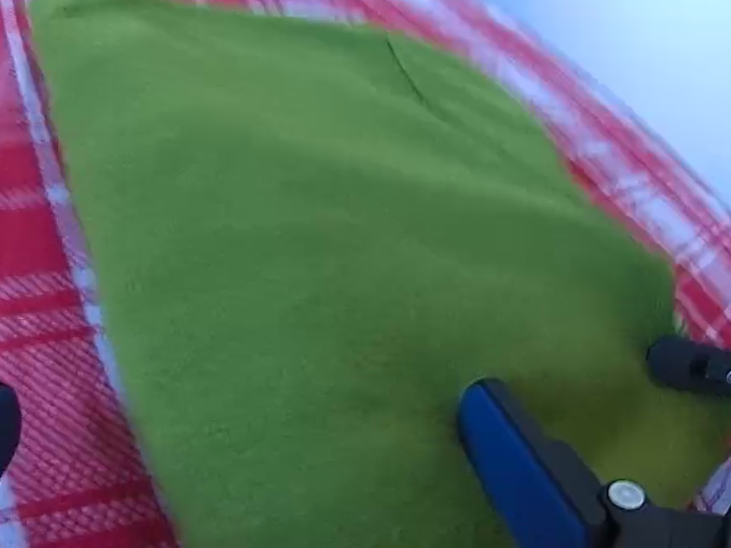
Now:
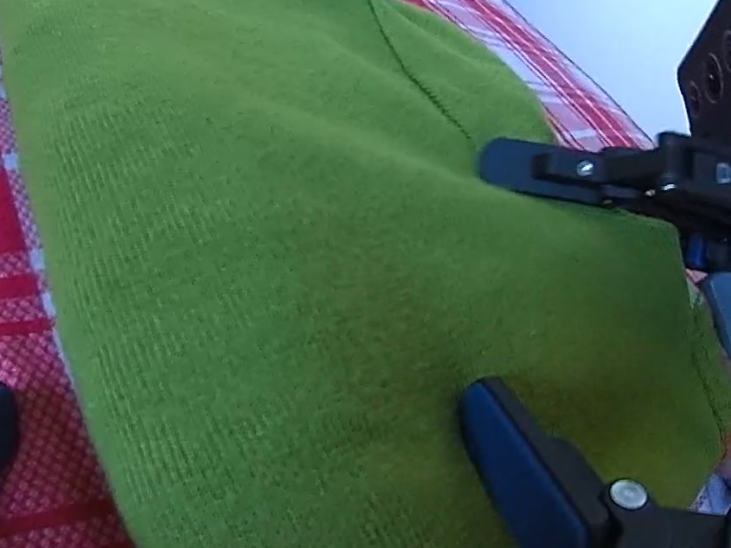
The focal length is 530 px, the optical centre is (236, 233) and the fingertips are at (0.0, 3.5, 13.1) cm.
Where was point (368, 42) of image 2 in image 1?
[386, 76]
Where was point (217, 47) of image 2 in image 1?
[246, 85]
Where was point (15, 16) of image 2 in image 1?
[53, 66]
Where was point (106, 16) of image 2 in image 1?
[142, 60]
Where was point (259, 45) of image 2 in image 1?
[285, 82]
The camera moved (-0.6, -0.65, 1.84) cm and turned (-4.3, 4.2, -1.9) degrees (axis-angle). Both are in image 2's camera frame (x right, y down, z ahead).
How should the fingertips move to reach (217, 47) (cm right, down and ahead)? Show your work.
Same point in image 1: (246, 85)
Lens distortion: small
With the camera's turn undone = (246, 85) rotated by (4.3, -4.2, 1.9) degrees = (213, 41)
Disparity in y = 41 - 47 = -6 px, too small to triangulate
Depth ≈ 16.0 cm
Right of the camera ≈ -0.6 cm
Down from the camera ≈ -5.9 cm
From the fingertips = (right, down, depth) - fingertips = (-0.6, -5.9, 16.0) - (0.0, 3.5, 13.1) = (-0.6, -9.4, 2.9) cm
Between the fingers? no
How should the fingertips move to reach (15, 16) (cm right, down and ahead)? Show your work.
Same point in image 1: (53, 66)
Lens distortion: too large to triangulate
Depth ≈ 16.2 cm
Right of the camera ≈ -7.7 cm
Down from the camera ≈ -7.5 cm
From the fingertips = (right, down, depth) - fingertips = (-7.7, -7.5, 16.2) - (0.0, 3.5, 13.1) = (-7.7, -11.0, 3.1) cm
Between the fingers? no
